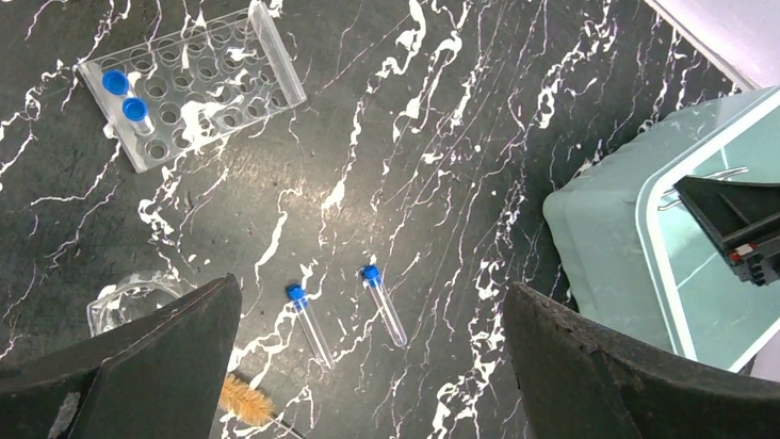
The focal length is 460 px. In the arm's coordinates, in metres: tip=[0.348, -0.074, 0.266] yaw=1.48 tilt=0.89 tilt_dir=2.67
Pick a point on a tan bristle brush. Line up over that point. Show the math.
Tan bristle brush: pixel (243, 401)
Where the gripper would land: (245, 233)
Error right in the picture ≈ -0.006 m
Error up in the picture ≈ -0.138 m
Picture right, in the arm's axes = (cos(yaw), sin(yaw)) = (cos(1.48), sin(1.48)) = (0.091, 0.996)
Picture up, in the arm's axes = (-sin(yaw), cos(yaw)) = (-0.996, 0.091)
Move = error right · picture right + error up · picture up = -0.006 · (0.091, 0.996) + (-0.138) · (-0.996, 0.091) = (0.137, -0.019) m
Goal = tip + move = (0.348, -0.074) + (0.137, -0.019) = (0.485, -0.093) m
Distance to move = √(0.137² + (-0.019)²) = 0.138 m
Lined up before the move (within 0.02 m)? 0.138 ≥ 0.02, so no
